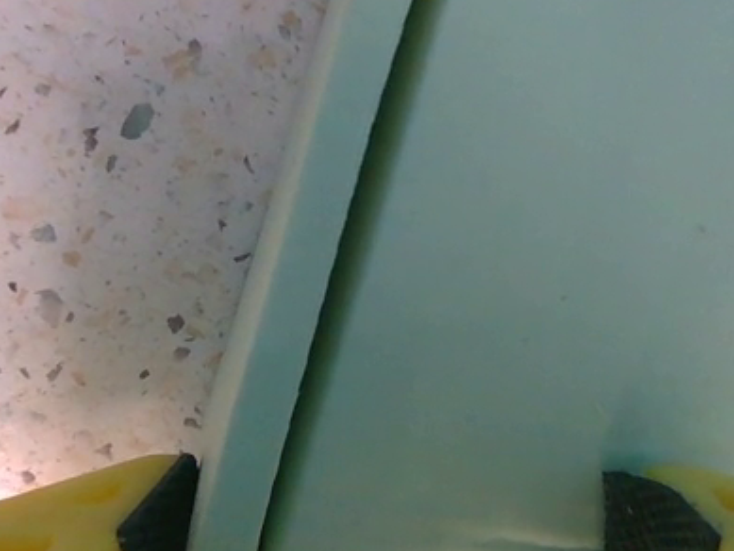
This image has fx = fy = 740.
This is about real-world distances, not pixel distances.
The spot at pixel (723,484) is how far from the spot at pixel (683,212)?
4.6 cm
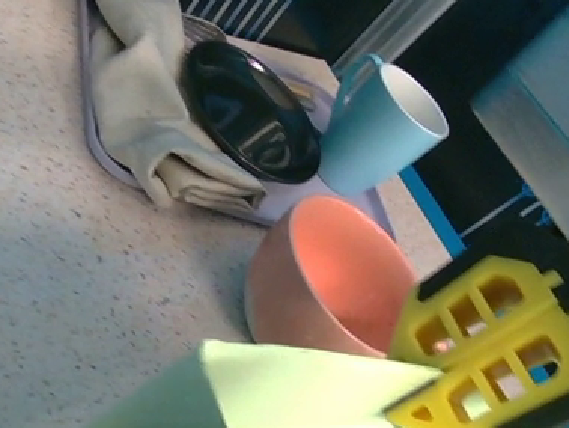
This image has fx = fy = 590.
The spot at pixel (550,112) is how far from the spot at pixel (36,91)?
35.8 cm
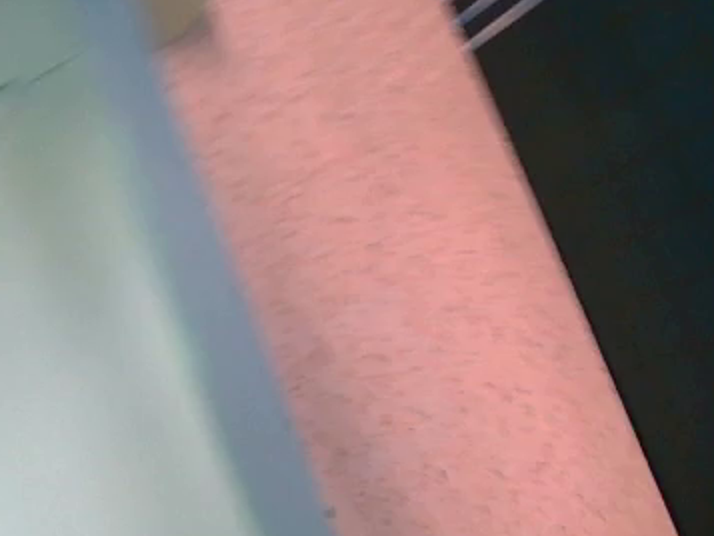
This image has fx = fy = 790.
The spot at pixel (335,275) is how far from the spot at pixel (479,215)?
13.4 cm
